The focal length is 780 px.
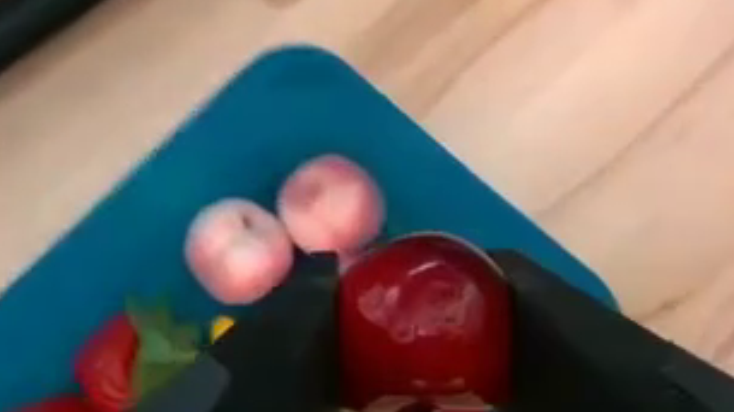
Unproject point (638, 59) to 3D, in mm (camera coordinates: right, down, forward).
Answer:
(102, -55, 293)

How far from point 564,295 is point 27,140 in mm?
234

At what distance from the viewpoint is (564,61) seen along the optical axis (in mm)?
291

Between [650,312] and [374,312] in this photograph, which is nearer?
[374,312]

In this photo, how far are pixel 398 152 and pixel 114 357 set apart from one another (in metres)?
0.100

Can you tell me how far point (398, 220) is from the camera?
0.244 meters

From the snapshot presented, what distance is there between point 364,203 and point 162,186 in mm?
61

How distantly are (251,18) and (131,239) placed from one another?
0.354 ft

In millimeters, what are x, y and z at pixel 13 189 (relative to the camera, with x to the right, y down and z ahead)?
(-124, -6, 267)

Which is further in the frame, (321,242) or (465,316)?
(321,242)

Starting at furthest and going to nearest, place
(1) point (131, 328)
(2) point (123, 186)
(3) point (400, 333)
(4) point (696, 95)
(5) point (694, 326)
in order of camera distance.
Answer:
(4) point (696, 95) → (5) point (694, 326) → (1) point (131, 328) → (2) point (123, 186) → (3) point (400, 333)

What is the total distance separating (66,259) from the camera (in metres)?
0.204

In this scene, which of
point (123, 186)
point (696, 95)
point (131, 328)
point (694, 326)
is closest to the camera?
point (123, 186)

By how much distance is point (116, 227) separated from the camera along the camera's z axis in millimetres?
215

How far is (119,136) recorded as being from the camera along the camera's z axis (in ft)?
0.901

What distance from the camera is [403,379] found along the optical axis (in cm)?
9.0

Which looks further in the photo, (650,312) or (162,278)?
(650,312)

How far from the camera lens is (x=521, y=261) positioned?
0.104 metres

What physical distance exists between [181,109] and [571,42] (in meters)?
0.148

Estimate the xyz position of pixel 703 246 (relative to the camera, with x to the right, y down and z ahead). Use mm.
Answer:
(115, 14, 272)

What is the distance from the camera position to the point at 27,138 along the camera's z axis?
273 millimetres

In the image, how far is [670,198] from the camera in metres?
0.277
